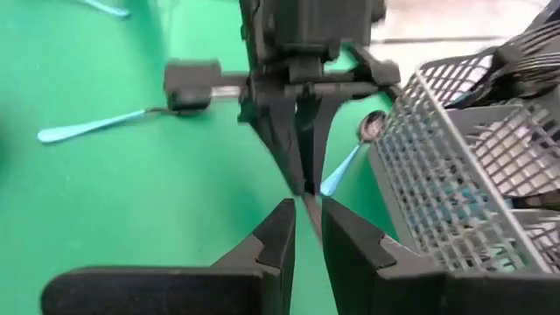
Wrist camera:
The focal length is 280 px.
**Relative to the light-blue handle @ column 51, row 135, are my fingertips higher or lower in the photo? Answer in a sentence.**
The fingertips are lower in the photo.

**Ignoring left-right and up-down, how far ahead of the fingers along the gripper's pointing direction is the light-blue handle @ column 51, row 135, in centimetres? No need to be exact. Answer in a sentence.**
To be level with the light-blue handle @ column 51, row 135, the gripper must still advance 20 cm.

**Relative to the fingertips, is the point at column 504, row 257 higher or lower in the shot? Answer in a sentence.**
The point at column 504, row 257 is lower in the shot.

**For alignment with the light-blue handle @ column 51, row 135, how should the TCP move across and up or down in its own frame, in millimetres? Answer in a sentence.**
In the gripper frame, pointing the fingers straight at the light-blue handle @ column 51, row 135 calls for a shift of 267 mm left and 29 mm down.

